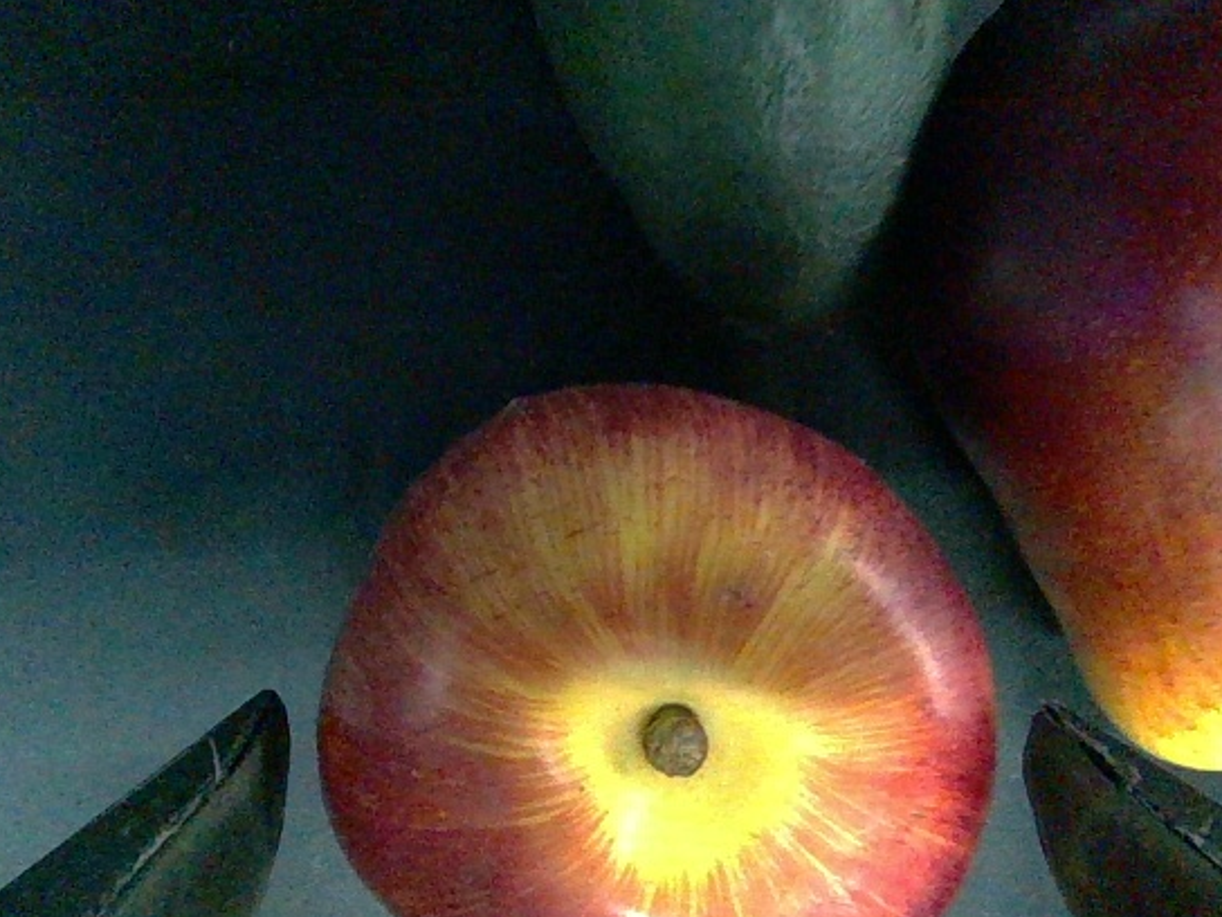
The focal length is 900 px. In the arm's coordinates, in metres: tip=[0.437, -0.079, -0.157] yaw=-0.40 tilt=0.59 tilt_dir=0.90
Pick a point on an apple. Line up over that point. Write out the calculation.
Apple: pixel (659, 722)
Where the gripper would land: (652, 730)
Error right in the picture ≈ -0.003 m
Error up in the picture ≈ 0.003 m
Picture right, in the arm's axes = (cos(yaw), sin(yaw)) = (cos(-0.40), sin(-0.40)) = (0.921, -0.389)
Picture up, in the arm's axes = (-sin(yaw), cos(yaw)) = (0.389, 0.921)
Move = error right × picture right + error up × picture up = -0.003 × (0.921, -0.389) + 0.003 × (0.389, 0.921) = (-0.002, 0.004) m
New position = tip + move = (0.437, -0.079) + (-0.002, 0.004) = (0.435, -0.075) m
Length of the move = √((-0.002)² + 0.004²) = 0.004 m
Lined up to begin with (within 0.02 m)? 0.004 < 0.02, so yes
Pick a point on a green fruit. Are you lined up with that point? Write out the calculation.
Green fruit: pixel (762, 115)
Where the gripper would land: (652, 730)
Error right in the picture ≈ 0.011 m
Error up in the picture ≈ 0.071 m
Picture right, in the arm's axes = (cos(yaw), sin(yaw)) = (cos(-0.40), sin(-0.40)) = (0.921, -0.389)
Picture up, in the arm's axes = (-sin(yaw), cos(yaw)) = (0.389, 0.921)
Move = error right × picture right + error up × picture up = 0.011 × (0.921, -0.389) + 0.071 × (0.389, 0.921) = (0.038, 0.061) m
New position = tip + move = (0.437, -0.079) + (0.038, 0.061) = (0.475, -0.018) m
Length of the move = √(0.038² + 0.061²) = 0.072 m
Lined up (within 0.02 m)? 0.072 ≥ 0.02, so no
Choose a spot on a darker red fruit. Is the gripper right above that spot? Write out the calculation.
Darker red fruit: pixel (1122, 385)
Where the gripper would land: (652, 730)
Error right in the picture ≈ 0.057 m
Error up in the picture ≈ 0.042 m
Picture right, in the arm's axes = (cos(yaw), sin(yaw)) = (cos(-0.40), sin(-0.40)) = (0.921, -0.389)
Picture up, in the arm's axes = (-sin(yaw), cos(yaw)) = (0.389, 0.921)
Move = error right × picture right + error up × picture up = 0.057 × (0.921, -0.389) + 0.042 × (0.389, 0.921) = (0.069, 0.017) m
New position = tip + move = (0.437, -0.079) + (0.069, 0.017) = (0.506, -0.062) m
Length of the move = √(0.069² + 0.017²) = 0.071 m
Lined up (within 0.02 m)? 0.071 ≥ 0.02, so no
